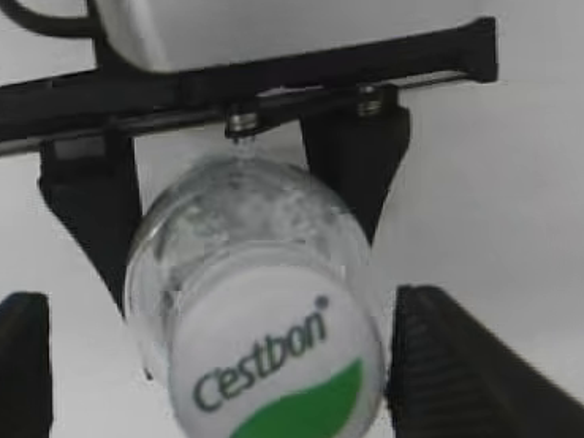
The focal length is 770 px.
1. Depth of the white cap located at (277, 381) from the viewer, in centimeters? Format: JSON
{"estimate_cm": 10.9}
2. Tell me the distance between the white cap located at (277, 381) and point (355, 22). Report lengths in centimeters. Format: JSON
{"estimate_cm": 6.4}
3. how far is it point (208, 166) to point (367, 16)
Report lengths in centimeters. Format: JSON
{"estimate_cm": 6.3}
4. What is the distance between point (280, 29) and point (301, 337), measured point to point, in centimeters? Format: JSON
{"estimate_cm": 5.4}
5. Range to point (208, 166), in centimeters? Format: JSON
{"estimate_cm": 18.3}
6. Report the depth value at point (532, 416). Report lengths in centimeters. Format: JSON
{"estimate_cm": 8.6}
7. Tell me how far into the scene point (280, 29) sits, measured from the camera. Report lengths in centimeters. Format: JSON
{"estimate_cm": 13.2}
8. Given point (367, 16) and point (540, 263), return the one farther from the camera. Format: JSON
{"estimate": "point (540, 263)"}
